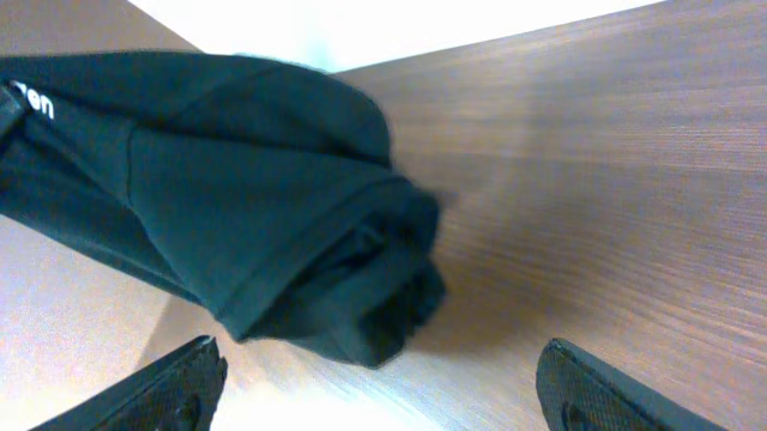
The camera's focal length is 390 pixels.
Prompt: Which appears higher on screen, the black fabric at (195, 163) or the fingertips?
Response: The black fabric at (195, 163) is higher in the photo.

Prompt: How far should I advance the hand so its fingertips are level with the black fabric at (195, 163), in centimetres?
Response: It's 10.2cm.

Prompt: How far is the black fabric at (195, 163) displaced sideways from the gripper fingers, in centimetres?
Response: My estimate is 8.6cm to the left.

